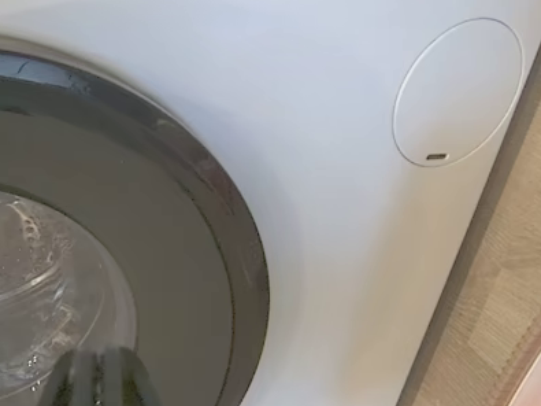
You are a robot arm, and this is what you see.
Weighing the spot at 536,3 against the spot at 415,375 for camera distance, the nearer is the spot at 536,3.
Looking through the camera, the spot at 511,11 is about 554 millimetres away.
The camera depth at the spot at 195,147 is 443 millimetres.
Along the optical axis, the spot at 218,80 lies beyond the spot at 69,17 by 62 millimetres.
The camera sees the spot at 126,329 at a depth of 523 millimetres.
The estimated distance from the spot at 195,147 to the spot at 69,17 is 114 millimetres.
In the real scene, the spot at 126,329 and the spot at 511,11 are separated by 367 millimetres, point to point.
